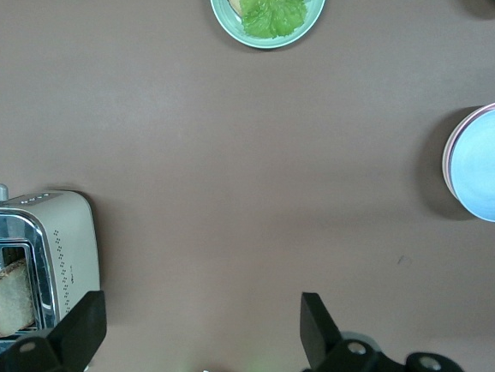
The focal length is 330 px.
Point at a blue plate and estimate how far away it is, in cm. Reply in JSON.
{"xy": [473, 155], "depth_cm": 58.7}
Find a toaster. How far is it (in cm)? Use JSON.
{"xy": [43, 228], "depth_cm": 49.2}
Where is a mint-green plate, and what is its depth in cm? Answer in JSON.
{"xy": [217, 5], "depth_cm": 56.4}
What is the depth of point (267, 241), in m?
0.651
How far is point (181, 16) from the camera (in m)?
0.587
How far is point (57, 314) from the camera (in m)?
0.518
